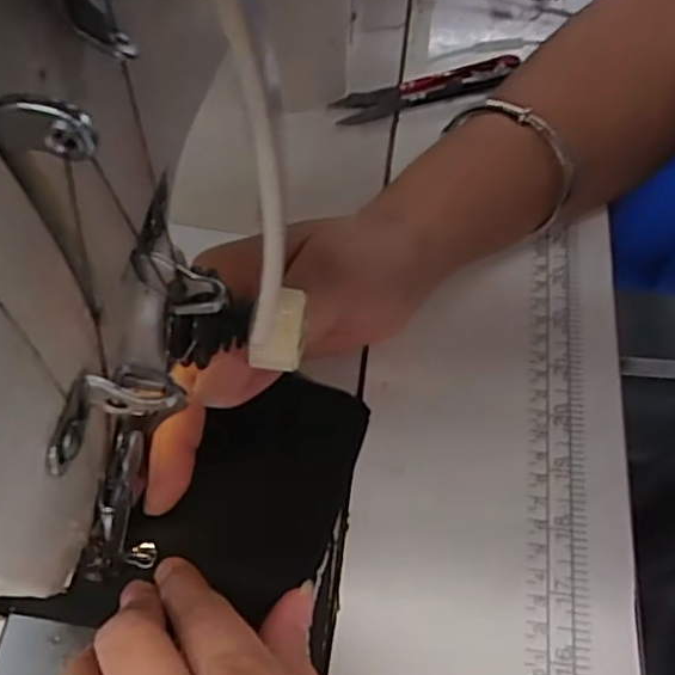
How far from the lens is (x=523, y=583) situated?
260 millimetres

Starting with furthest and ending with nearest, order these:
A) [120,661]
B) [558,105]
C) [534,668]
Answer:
[558,105], [534,668], [120,661]

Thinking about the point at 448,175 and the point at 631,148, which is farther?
the point at 631,148

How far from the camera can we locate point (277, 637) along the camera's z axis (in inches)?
8.98

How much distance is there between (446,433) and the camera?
0.297m

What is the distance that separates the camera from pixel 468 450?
0.960ft

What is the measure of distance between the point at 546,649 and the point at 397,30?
1.226ft

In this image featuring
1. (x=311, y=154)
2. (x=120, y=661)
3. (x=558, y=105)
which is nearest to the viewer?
(x=120, y=661)

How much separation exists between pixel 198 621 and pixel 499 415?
160mm

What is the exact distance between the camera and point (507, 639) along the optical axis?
248mm

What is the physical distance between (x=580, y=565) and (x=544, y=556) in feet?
0.046

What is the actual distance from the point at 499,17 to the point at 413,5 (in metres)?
0.055

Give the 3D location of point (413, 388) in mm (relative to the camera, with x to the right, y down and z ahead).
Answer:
(34, 23, 310)

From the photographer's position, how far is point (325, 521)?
0.272 metres

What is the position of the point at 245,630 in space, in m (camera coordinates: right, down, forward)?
(-0.028, 0.090, 0.204)

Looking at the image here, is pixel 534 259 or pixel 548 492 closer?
pixel 548 492

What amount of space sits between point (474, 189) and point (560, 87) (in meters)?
0.072

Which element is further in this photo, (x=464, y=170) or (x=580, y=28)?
(x=580, y=28)

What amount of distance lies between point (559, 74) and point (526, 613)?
0.749 ft

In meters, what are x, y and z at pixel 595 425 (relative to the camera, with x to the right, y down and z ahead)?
(0.110, 0.038, 0.301)

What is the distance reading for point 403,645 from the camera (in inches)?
9.68

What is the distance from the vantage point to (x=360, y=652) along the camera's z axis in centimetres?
24.3

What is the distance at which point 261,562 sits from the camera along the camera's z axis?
25.9 cm
